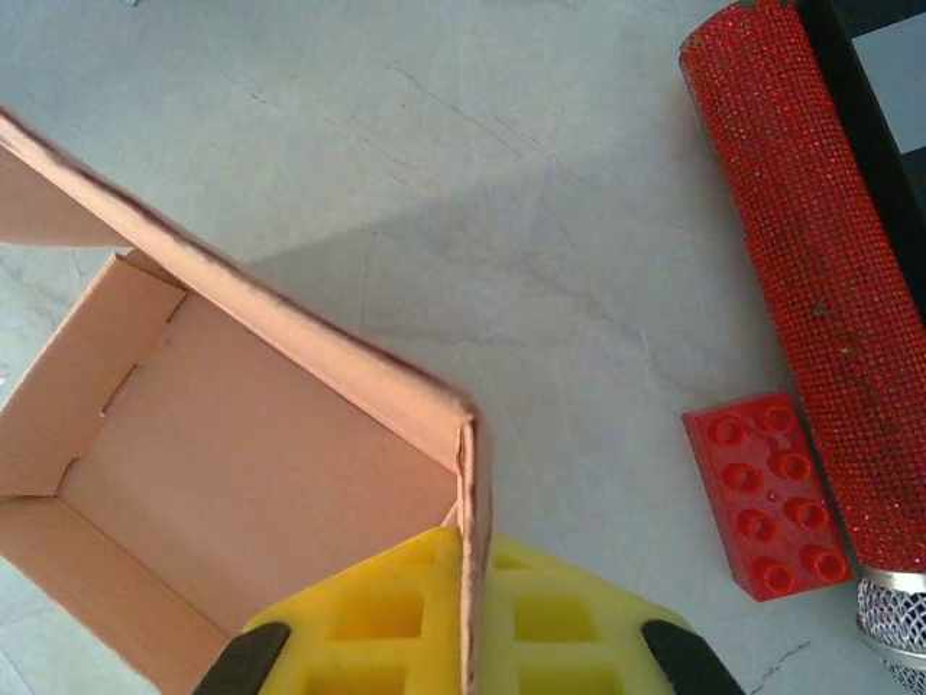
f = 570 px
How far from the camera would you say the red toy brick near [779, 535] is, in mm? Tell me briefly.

The distance between the lens and the red toy brick near [779, 535] is 184 mm.

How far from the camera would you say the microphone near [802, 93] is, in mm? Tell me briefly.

The distance between the lens and the microphone near [802, 93] is 179 mm.

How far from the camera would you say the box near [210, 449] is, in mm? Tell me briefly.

The distance between the lens and the box near [210, 449] is 232 mm.

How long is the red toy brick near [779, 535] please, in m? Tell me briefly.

The overall length of the red toy brick near [779, 535] works out to 0.062 m.

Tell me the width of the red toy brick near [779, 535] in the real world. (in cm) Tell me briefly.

The real width of the red toy brick near [779, 535] is roughly 3.5 cm.

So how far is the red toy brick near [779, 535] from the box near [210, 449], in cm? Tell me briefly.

distance from the red toy brick near [779, 535] to the box near [210, 449] is roughly 21.2 cm

